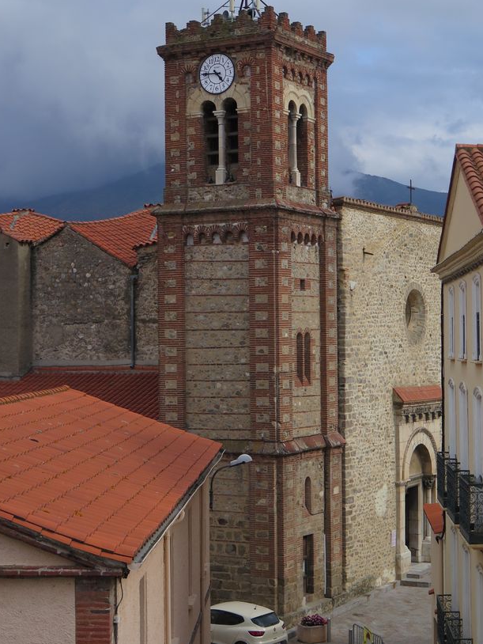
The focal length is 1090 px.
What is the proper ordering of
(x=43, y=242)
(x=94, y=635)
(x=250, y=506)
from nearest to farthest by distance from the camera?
(x=94, y=635), (x=250, y=506), (x=43, y=242)

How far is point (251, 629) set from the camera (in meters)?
28.1

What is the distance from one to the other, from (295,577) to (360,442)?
542 cm

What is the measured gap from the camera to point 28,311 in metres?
35.5

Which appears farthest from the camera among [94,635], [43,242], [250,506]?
[43,242]

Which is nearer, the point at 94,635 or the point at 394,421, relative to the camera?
the point at 94,635

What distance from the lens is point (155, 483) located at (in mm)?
14752

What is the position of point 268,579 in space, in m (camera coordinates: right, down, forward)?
(0.74, 7.04, 29.99)

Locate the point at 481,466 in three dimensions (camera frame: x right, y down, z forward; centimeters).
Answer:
(376, 226, 1715)

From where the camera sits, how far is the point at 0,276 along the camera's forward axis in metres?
35.3

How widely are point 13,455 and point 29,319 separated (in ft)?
75.3

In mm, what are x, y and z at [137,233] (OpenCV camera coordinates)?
(-3496, -2954, 36489)

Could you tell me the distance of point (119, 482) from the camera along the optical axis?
13875mm

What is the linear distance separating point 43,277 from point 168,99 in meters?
7.56

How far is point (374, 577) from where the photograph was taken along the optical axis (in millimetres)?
34937

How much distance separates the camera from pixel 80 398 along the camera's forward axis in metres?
18.8

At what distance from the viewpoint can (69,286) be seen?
115 ft

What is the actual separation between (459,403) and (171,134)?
14973 millimetres

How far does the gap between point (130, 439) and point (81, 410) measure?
1.13 m

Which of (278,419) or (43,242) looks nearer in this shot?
(278,419)

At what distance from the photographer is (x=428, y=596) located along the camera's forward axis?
1424 inches

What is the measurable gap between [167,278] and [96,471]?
17483 millimetres

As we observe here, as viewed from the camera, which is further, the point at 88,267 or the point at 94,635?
the point at 88,267
